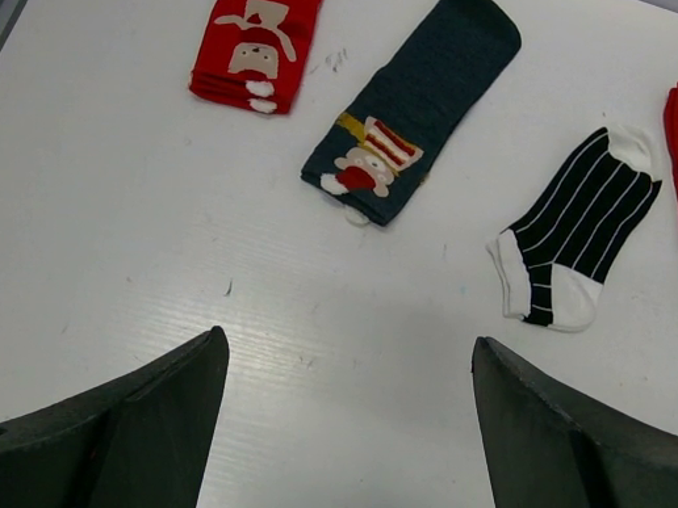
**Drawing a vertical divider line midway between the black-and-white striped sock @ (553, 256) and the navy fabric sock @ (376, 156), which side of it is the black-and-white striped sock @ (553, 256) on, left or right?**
right

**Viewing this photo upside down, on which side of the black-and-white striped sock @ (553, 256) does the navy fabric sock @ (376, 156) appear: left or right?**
right

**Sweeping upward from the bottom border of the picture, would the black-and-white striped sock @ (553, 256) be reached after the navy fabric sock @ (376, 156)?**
no

